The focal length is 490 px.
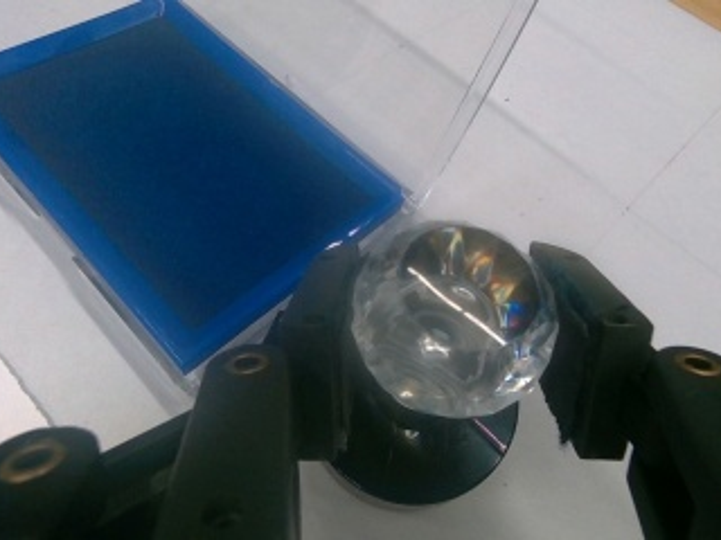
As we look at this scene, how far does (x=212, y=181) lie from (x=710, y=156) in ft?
0.67

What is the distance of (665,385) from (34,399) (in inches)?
5.74

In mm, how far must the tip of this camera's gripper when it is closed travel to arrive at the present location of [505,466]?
56

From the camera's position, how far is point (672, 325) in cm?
15.7

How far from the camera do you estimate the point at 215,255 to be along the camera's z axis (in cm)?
14.3

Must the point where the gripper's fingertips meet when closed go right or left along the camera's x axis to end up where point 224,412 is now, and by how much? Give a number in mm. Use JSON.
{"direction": "left", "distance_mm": 36}

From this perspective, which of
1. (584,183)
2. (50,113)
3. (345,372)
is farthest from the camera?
(584,183)

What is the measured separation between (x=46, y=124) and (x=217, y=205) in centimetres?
6.3

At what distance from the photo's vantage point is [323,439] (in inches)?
3.09

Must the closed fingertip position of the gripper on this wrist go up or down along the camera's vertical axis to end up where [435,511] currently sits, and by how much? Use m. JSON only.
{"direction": "down", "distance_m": 0.056}

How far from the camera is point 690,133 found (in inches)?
8.09

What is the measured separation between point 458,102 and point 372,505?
6.20 inches

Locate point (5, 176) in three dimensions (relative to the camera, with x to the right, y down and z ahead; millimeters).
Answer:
(-107, -28, 158)

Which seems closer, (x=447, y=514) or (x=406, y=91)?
(x=447, y=514)

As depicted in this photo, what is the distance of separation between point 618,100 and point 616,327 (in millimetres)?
185

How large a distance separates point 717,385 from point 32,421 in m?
0.15

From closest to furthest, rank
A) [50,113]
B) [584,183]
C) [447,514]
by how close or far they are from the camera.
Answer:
[447,514]
[50,113]
[584,183]

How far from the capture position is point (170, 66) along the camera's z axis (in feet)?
0.59

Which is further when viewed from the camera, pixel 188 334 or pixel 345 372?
pixel 188 334

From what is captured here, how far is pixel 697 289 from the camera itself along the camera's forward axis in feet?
0.54

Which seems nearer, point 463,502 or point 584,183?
point 463,502

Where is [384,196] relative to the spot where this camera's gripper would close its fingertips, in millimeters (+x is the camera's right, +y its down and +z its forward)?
(-11, -30, 44)

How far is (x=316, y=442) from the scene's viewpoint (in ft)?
0.26

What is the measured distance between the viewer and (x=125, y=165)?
15.7 centimetres

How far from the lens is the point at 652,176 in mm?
191

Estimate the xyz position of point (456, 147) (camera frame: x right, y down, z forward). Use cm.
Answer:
(3.8, -4.8, 19.1)

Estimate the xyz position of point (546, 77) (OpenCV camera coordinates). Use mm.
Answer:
(85, -88, 216)
